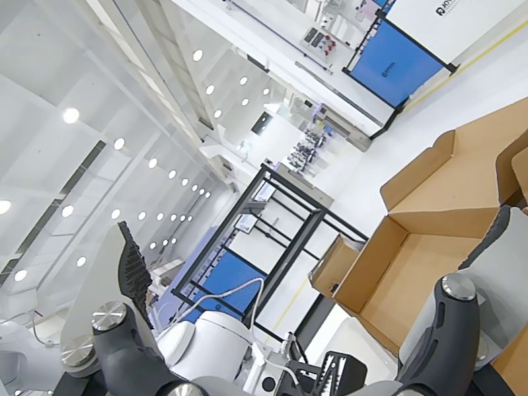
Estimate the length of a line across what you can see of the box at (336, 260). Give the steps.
Physical size ≈ 29.1 cm
Endpoints: (317, 290), (349, 240)
Size in the image = sqrt((349 - 317)^2 + (290 - 240)^2) = 59 px
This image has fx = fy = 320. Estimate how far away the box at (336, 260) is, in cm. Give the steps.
Depth = focal length * physical size / size in the image = 320 * 29.1 / 59 = 157.8 cm
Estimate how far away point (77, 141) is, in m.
3.721
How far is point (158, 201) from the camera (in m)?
5.267
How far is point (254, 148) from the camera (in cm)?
498.9
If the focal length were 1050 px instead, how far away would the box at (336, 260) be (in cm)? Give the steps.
Depth = focal length * physical size / size in the image = 1050 * 29.1 / 59 = 517.9 cm
